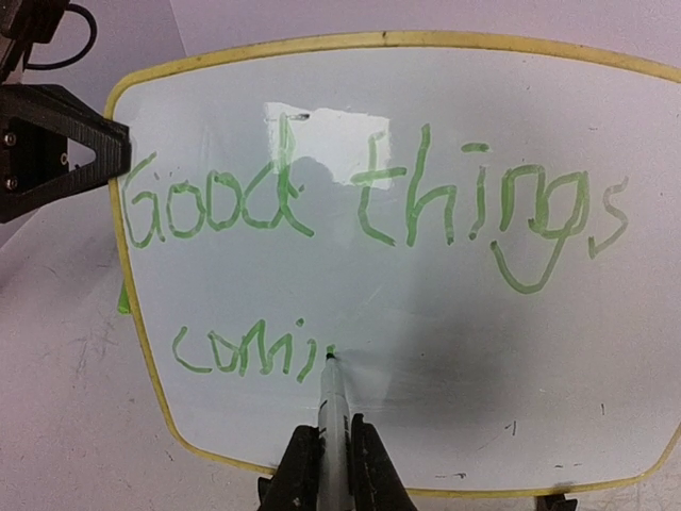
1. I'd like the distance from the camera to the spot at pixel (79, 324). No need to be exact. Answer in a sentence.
The depth is 304 millimetres.
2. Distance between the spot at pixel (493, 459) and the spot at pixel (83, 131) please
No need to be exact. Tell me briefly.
About 238 millimetres.
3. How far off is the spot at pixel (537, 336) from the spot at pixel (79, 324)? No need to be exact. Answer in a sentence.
I get 380 millimetres.
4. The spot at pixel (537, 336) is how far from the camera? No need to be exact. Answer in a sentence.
It's roughly 123 millimetres from the lens.
